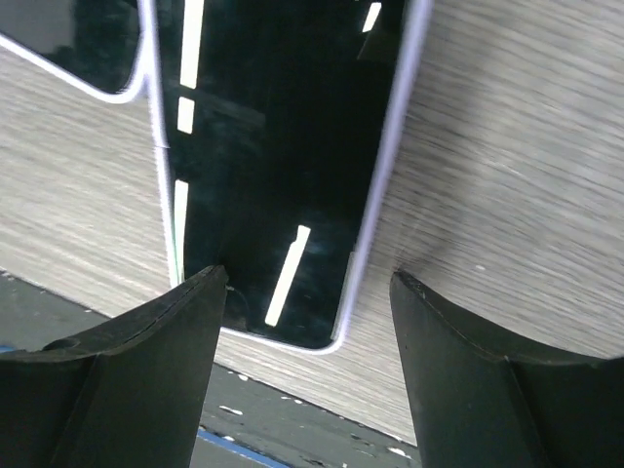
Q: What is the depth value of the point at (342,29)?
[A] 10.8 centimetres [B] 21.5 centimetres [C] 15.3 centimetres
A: [A]
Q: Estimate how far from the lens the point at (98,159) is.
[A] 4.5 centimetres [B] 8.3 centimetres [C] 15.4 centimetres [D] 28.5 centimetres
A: [C]
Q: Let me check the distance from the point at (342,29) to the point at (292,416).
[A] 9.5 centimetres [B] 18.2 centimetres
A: [B]
